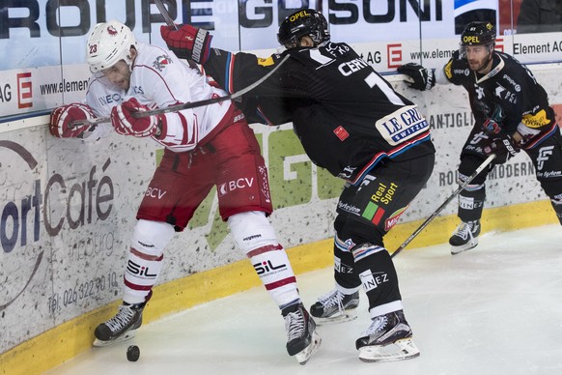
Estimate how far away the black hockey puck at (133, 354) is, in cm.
694.9
